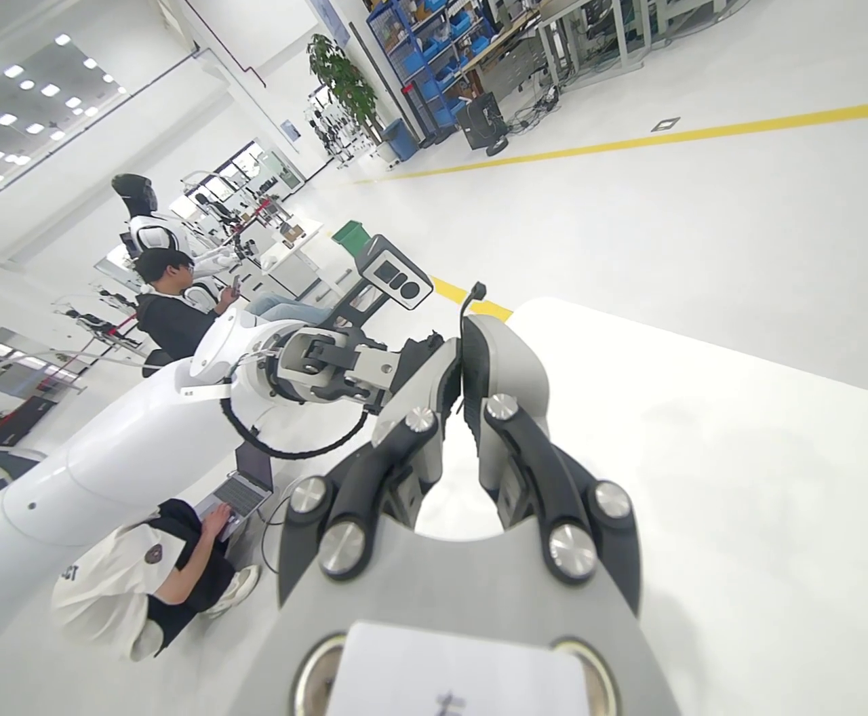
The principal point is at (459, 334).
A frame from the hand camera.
Prompt: Tell me the x, y and z of the small white label as seen from the camera, in millimeters, with x forward, y left, z up.
Response: (43, 10, -48)

Prompt: Give the position of the potted plant in the camera frame (x forward, y left, z up), in millimeters.
Response: (4214, 1560, 3472)

